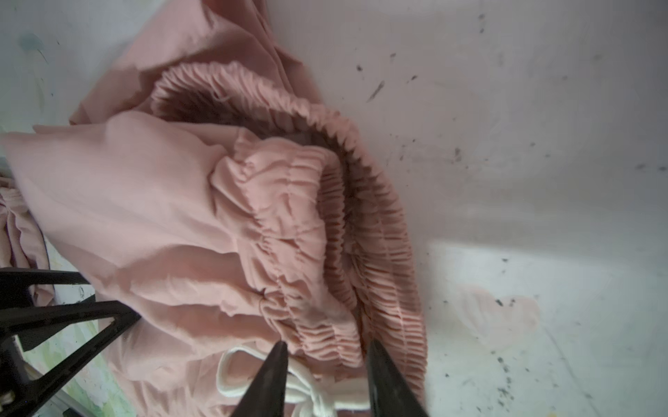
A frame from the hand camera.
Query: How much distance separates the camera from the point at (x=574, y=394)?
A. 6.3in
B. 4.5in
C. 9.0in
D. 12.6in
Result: B
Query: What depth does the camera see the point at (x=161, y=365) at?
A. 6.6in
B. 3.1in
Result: A
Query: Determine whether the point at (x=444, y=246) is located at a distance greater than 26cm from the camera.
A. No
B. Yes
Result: A
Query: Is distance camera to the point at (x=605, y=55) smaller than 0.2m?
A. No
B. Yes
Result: B
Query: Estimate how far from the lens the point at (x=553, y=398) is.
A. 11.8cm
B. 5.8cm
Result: A
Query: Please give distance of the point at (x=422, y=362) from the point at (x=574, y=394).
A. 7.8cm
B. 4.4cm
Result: A
